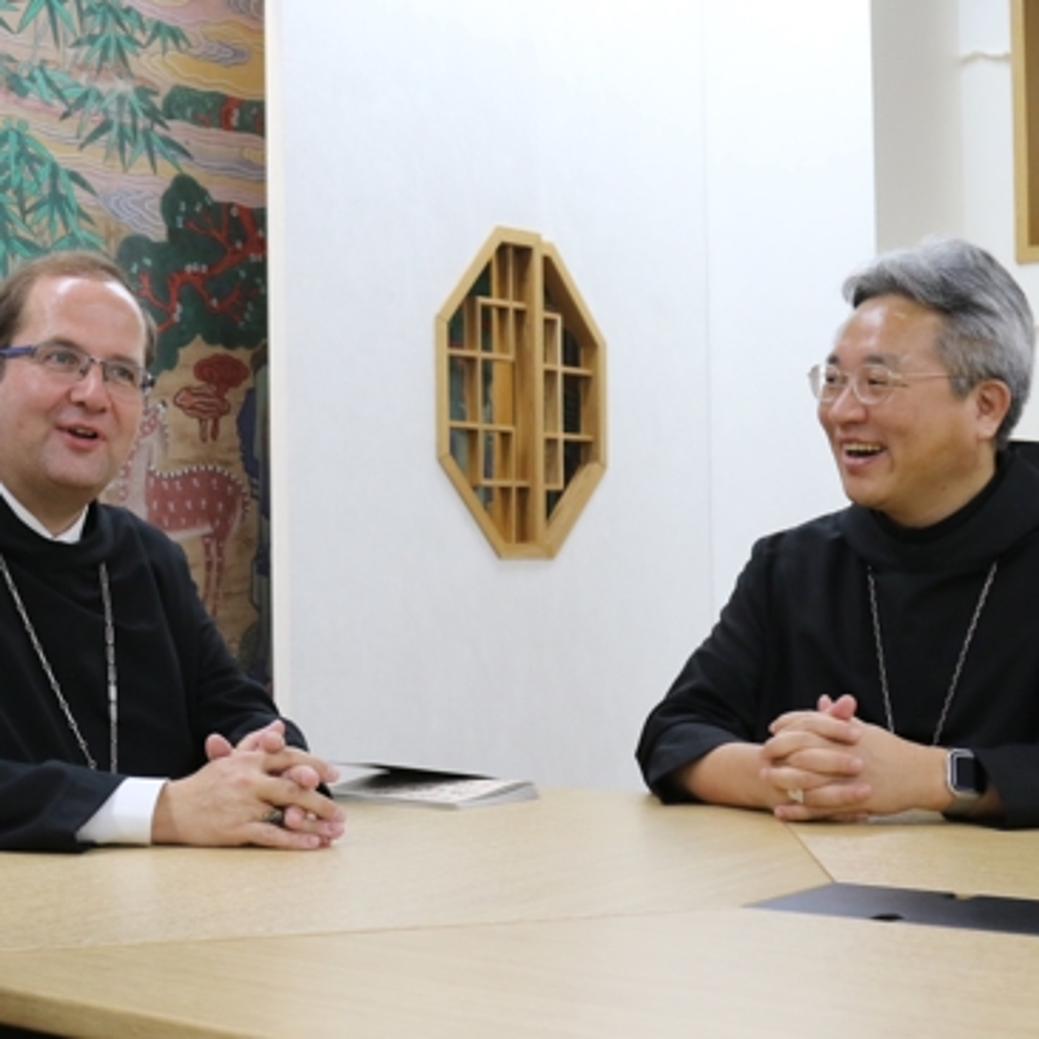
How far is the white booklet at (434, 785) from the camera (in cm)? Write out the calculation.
Opposite edges: (339, 777), (536, 797)
True size ≈ 32.5 cm
Apparent size = √((536 − 339)² + (797 − 777)²) = 198 px
Focal length ≈ 1930 px
Distance from the camera = focal length × true size ÷ apparent size = 1930 × 32.5 ÷ 198 = 316.8 cm
